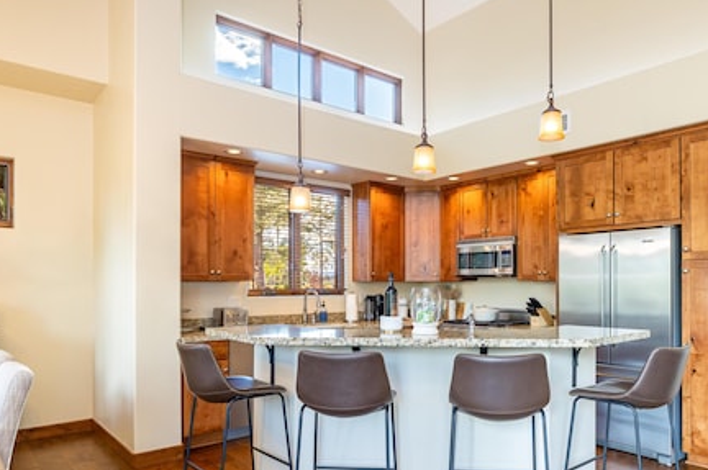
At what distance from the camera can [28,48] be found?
426 cm

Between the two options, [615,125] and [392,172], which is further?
[392,172]

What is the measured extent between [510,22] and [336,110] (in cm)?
213

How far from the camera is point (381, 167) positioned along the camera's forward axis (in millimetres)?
5310

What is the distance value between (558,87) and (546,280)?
6.33 feet

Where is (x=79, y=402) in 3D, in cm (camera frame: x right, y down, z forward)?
(-248, 153, 465)

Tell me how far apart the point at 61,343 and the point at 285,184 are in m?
2.60

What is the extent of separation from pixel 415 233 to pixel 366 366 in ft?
12.1

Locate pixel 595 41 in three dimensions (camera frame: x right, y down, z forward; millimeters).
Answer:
(2277, -1801, 4817)

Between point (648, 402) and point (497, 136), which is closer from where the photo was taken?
point (648, 402)

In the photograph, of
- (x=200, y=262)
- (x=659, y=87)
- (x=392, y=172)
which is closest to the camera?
(x=659, y=87)

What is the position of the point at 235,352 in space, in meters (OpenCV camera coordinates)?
(-1.04, 1.05, 4.48)

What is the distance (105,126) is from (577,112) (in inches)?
158

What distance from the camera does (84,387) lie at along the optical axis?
468 centimetres

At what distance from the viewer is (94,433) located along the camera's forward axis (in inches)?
179

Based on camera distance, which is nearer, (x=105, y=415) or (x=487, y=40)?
(x=105, y=415)

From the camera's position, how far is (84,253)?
4.80 meters

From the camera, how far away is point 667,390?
2.43 meters

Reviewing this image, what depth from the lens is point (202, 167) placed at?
4.61 m

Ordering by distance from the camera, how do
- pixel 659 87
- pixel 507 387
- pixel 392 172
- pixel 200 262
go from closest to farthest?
pixel 507 387
pixel 659 87
pixel 200 262
pixel 392 172

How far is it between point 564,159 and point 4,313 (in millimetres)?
4925

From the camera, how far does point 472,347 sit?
2.49 metres

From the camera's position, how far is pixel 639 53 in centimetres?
449
